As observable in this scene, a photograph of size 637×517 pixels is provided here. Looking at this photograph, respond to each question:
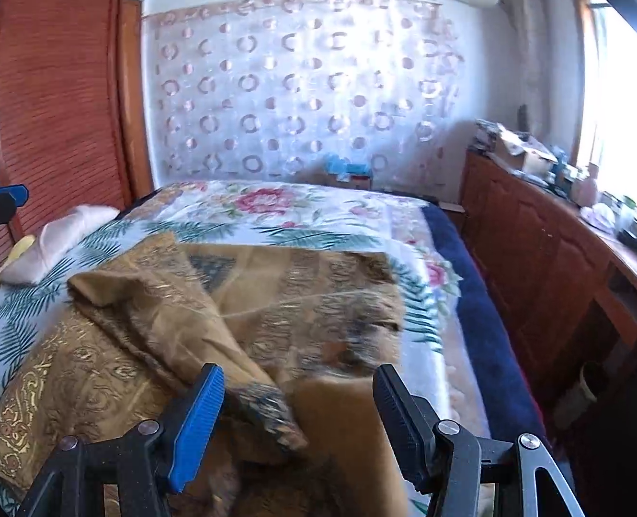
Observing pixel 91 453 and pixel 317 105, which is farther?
pixel 317 105

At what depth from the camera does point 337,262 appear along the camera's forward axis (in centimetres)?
30.4

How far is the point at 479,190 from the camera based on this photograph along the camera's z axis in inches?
67.94

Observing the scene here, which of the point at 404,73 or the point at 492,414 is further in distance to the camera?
the point at 404,73

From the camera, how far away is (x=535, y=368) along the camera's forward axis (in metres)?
0.98

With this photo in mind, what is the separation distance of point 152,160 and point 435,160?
87.63 inches

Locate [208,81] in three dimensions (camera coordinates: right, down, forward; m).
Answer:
(-0.772, -1.340, 1.800)

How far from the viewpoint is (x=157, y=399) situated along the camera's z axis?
0.15 meters

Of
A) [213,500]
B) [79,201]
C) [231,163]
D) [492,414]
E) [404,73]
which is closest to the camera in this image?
[213,500]

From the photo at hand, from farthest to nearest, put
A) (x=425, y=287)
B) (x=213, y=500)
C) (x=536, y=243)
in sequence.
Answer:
(x=536, y=243)
(x=425, y=287)
(x=213, y=500)

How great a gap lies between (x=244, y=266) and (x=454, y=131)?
209.9 centimetres

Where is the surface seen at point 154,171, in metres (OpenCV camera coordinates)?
(-1.365, -0.781, 2.168)

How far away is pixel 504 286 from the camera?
1.37 m

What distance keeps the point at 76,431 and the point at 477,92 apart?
8.031 feet

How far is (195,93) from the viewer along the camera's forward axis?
184.5cm

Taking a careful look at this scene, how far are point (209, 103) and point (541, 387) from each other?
262.3 cm

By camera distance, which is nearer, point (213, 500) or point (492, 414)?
point (213, 500)

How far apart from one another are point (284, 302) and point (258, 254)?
9.0cm

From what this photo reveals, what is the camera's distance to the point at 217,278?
280 mm

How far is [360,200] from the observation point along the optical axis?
1.35 metres

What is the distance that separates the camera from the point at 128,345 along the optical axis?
17.9 centimetres

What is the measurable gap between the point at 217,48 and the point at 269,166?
3.413ft

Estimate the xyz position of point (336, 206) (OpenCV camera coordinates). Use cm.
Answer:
(7.7, -22.2, 124.7)
